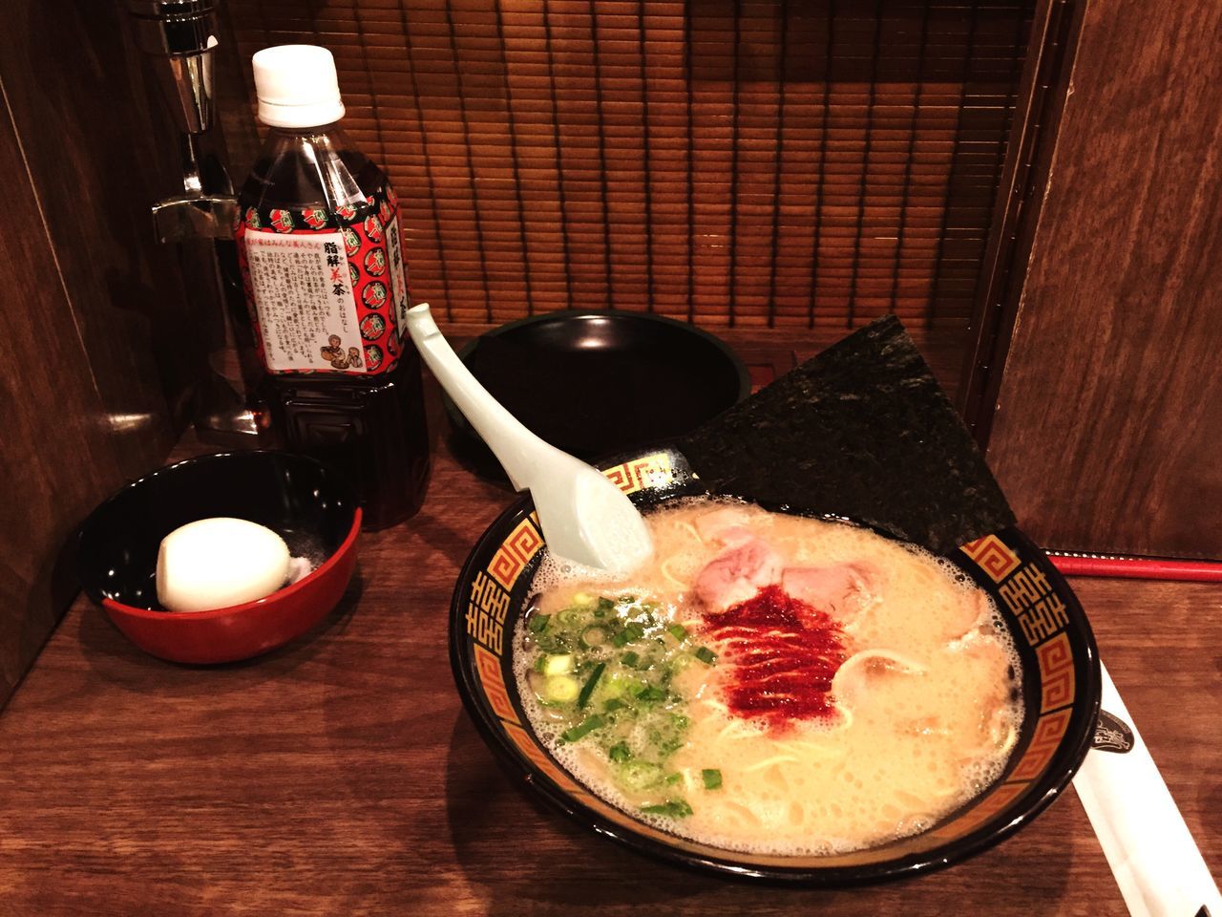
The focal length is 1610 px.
**Question:** What distance is the black empty bowl at pixel 601,379 from the camera at?
**Answer:** 75.7 centimeters

**Question:** 4 centimeters: is the plastic bottle wider than that?
**Answer:** yes

**Question:** What is the length of the plastic bottle at its widest or tallest, whichever is longer?
**Answer:** 19.5 centimeters

**Question:** From the image, estimate how long the black empty bowl at pixel 601,379 really is.
**Answer:** 14.2 centimeters

**Question:** Could you tell me how long the white egg shell is in the real world?
**Answer:** 5.2 centimeters

